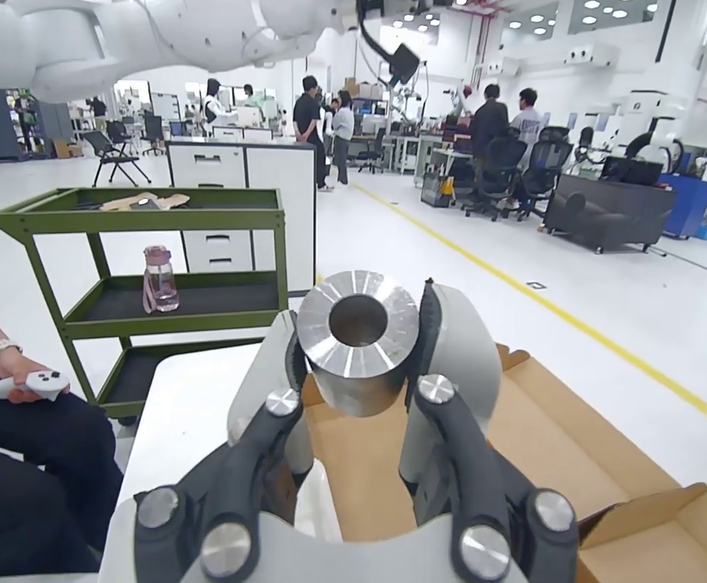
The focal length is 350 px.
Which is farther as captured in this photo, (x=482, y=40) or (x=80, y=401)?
(x=482, y=40)

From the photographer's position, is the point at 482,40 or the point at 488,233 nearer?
the point at 488,233

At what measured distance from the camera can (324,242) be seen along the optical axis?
112.27 inches

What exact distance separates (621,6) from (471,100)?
86.32 inches

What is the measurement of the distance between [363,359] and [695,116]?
5805 millimetres

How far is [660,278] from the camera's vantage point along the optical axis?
237.5 centimetres

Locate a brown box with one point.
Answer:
[651, 522]

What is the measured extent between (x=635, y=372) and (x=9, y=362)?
6.909ft

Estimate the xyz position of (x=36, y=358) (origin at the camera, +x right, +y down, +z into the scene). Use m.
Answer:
(-1.366, 0.286, 1.481)

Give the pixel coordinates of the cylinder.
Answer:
(359, 349)

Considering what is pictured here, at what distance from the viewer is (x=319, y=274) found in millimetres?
2343

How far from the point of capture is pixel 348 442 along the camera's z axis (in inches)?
18.90

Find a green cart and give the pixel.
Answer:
(136, 249)

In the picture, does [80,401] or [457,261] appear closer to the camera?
[80,401]

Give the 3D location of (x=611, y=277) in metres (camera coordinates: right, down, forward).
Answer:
(1.898, -0.107, 2.388)

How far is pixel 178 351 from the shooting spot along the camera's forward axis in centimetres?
138.0

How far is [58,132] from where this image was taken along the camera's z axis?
190.67 inches

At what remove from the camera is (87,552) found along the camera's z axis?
61.0cm

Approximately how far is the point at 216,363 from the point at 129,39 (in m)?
0.495

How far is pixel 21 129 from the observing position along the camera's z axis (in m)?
4.730
